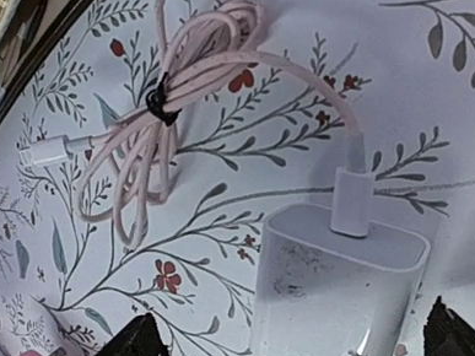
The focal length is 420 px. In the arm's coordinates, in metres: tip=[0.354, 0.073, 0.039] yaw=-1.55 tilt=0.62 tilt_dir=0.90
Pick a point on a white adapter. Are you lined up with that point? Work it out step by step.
White adapter: pixel (336, 294)
Going straight down, the gripper lands at: (305, 325)
Offset right in the picture: about 0.008 m
Offset up in the picture: about 0.011 m
Picture right, in the arm's axes = (cos(yaw), sin(yaw)) = (cos(-1.55), sin(-1.55)) = (0.021, -1.000)
Picture up, in the arm's axes = (-sin(yaw), cos(yaw)) = (1.000, 0.021)
Move = offset right * picture right + offset up * picture up = 0.008 * (0.021, -1.000) + 0.011 * (1.000, 0.021) = (0.011, -0.008) m
Target = tip + move = (0.354, 0.073) + (0.011, -0.008) = (0.365, 0.065) m
Length of the move = sqrt(0.011^2 + (-0.008)^2) = 0.014 m
Lined up (within 0.02 m)? 0.014 < 0.02, so yes
